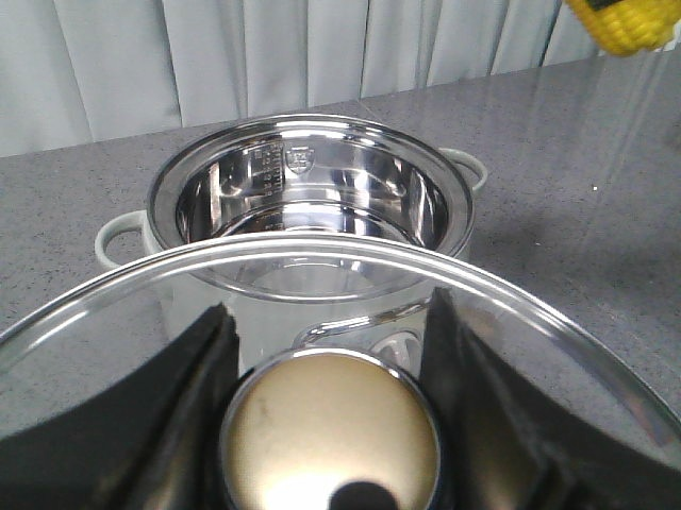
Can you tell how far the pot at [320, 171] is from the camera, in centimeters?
48.5 centimeters
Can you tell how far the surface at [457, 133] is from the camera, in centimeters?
75.9 centimeters
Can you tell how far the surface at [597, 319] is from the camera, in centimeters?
47.6 centimeters
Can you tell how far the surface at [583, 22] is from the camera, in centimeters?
29.1 centimeters
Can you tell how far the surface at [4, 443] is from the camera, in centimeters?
6.6 centimeters
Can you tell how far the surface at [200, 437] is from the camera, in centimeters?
9.2 centimeters
